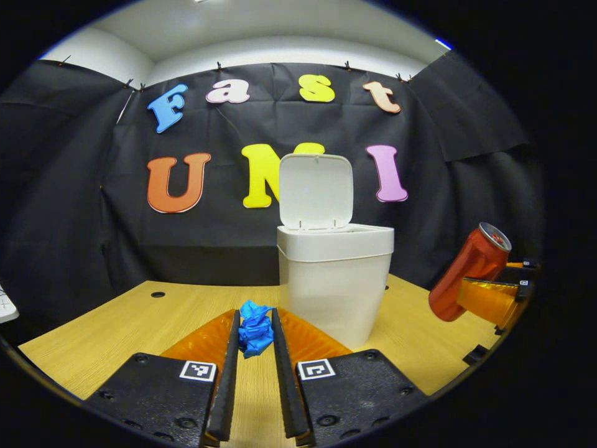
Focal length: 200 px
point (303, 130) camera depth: 776 mm
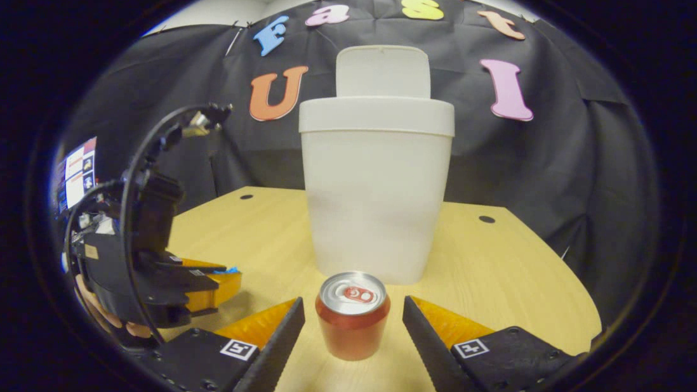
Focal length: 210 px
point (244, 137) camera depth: 877 mm
